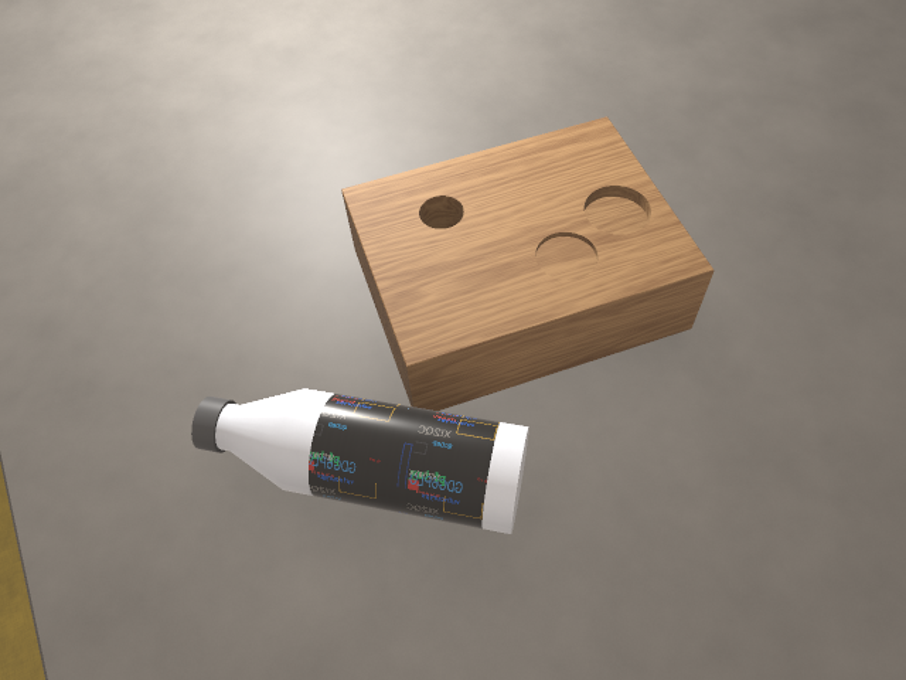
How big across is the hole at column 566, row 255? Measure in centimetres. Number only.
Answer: 3.6
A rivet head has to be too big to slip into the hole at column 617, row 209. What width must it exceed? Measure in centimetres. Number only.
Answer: 4.0
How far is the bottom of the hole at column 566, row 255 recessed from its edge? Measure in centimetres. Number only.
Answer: 0.4
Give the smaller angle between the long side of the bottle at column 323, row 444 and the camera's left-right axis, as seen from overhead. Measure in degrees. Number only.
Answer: 12
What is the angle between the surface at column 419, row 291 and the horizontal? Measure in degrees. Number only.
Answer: 0
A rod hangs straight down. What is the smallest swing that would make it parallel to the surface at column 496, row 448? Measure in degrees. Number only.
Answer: 84
